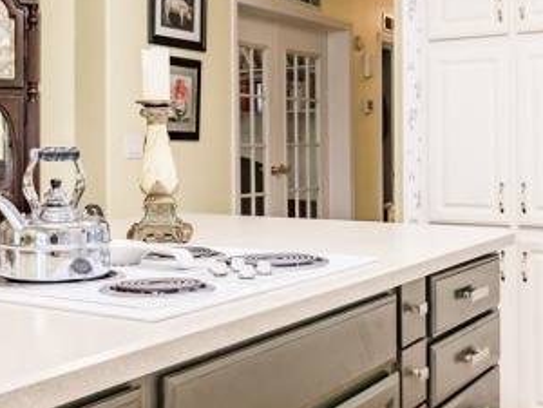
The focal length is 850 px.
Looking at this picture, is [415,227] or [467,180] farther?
[467,180]

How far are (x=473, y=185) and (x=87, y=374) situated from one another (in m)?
2.87

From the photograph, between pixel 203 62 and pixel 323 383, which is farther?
pixel 203 62

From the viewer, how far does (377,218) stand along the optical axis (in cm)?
588

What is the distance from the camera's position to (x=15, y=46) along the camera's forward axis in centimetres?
355

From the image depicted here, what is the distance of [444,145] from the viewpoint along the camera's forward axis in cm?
367

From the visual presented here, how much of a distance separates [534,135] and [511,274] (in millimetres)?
579

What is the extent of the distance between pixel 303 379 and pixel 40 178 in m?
2.53

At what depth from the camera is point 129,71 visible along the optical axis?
12.3 ft

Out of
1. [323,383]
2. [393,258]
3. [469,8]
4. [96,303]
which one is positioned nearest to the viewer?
[96,303]

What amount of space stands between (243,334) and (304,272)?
1.16ft

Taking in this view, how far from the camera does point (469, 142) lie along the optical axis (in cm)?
361

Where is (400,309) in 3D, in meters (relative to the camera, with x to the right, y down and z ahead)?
(0.27, 0.22, 1.81)

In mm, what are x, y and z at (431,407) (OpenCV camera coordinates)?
(367, 461, 1992)

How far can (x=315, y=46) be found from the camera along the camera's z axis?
214 inches

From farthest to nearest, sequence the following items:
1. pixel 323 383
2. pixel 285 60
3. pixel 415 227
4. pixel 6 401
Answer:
pixel 285 60 → pixel 415 227 → pixel 323 383 → pixel 6 401

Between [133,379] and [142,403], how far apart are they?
4cm

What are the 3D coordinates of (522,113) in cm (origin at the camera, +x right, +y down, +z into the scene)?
(103, -38, 349)

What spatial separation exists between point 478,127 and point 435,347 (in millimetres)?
1808

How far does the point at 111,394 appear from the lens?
1057mm

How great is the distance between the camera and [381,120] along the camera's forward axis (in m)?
6.06

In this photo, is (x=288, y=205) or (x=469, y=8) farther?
(x=288, y=205)

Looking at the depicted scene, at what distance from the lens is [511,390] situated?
3.57 m
